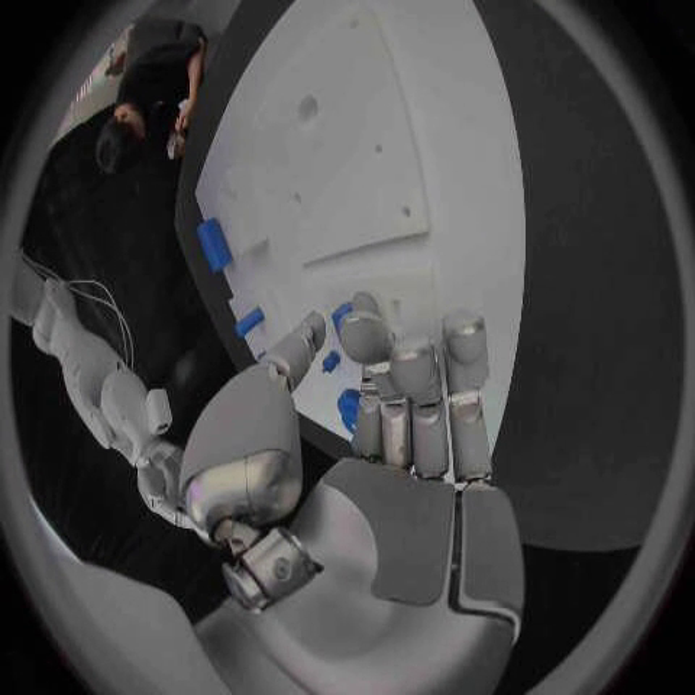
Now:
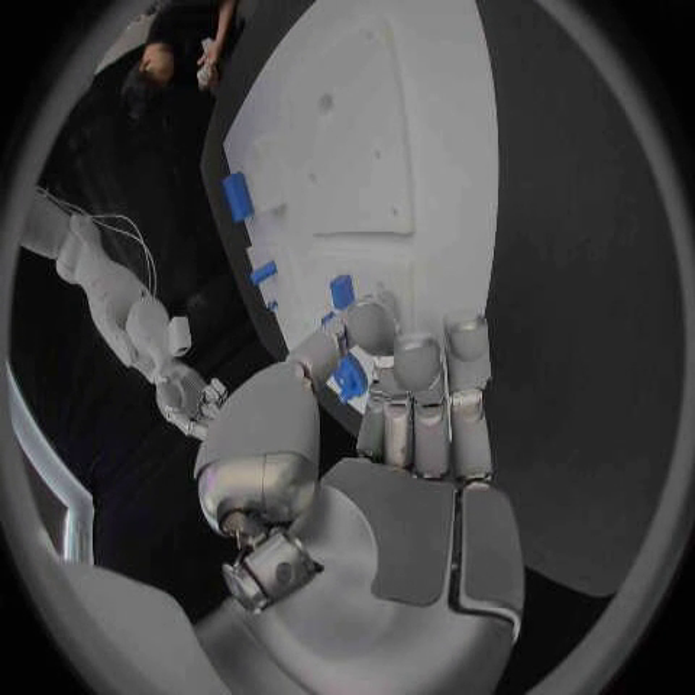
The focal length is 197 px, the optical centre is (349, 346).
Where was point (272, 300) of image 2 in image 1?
[261, 350]
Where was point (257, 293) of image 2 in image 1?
[243, 345]
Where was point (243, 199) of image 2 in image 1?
[220, 245]
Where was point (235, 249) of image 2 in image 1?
[216, 305]
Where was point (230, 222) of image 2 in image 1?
[208, 272]
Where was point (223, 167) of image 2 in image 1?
[197, 216]
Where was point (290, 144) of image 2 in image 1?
[268, 168]
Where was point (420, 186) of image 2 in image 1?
[430, 176]
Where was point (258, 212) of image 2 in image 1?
[237, 256]
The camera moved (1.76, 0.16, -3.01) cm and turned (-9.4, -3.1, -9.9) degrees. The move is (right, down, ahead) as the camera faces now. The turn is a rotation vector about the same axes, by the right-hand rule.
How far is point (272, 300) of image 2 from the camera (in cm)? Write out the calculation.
Same point in image 1: (261, 350)
Lens distortion: small
Corrected for the turn = (261, 350) rotated by (9.4, 3.1, 9.9) degrees = (276, 304)
Disparity in x = 276 − 272 = 4 px, too small to triangulate
Estimated depth ≈ 33.6 cm
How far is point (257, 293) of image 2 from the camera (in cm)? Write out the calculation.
Same point in image 1: (243, 345)
Lens distortion: too large to triangulate
Estimated depth ≈ 45.6 cm
